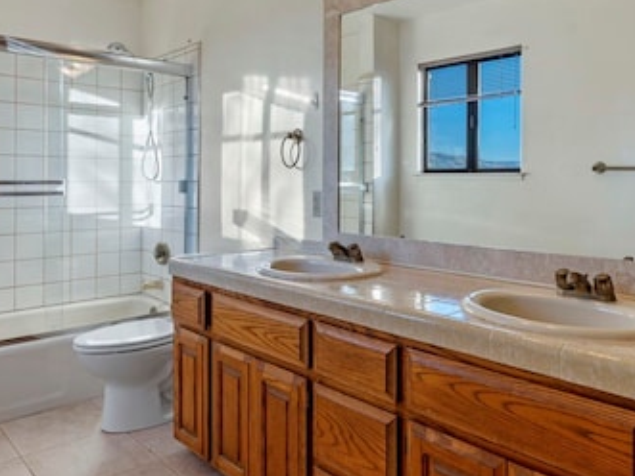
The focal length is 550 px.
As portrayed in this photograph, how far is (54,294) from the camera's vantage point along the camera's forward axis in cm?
355

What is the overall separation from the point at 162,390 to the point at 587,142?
238 cm

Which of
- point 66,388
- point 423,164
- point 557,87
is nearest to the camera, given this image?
point 557,87

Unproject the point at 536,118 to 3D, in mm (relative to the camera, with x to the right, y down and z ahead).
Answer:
(705, -388, 1685)

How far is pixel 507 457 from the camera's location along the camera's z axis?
1208 millimetres

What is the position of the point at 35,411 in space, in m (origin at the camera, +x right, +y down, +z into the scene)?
(-1.40, 0.85, 2.90)

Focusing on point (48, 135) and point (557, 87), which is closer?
point (557, 87)

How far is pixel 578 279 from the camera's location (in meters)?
1.47

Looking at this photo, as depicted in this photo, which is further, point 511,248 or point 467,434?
point 511,248

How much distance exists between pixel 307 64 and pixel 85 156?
1.84 metres

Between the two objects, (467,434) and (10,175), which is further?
(10,175)

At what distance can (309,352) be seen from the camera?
5.59 feet

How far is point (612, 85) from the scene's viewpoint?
4.96ft

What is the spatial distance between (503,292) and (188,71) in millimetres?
2501

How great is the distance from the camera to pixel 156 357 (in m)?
2.68

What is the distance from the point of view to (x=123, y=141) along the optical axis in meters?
3.70

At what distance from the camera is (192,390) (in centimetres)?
228

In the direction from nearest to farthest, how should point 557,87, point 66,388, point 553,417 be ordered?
point 553,417, point 557,87, point 66,388

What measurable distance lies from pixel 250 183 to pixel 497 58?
1499mm

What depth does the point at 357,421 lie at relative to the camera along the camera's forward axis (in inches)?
61.3

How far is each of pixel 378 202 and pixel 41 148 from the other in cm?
239

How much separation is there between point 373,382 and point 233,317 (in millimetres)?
690

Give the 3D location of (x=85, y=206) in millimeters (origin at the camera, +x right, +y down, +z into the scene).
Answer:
(-1496, -221, 3623)
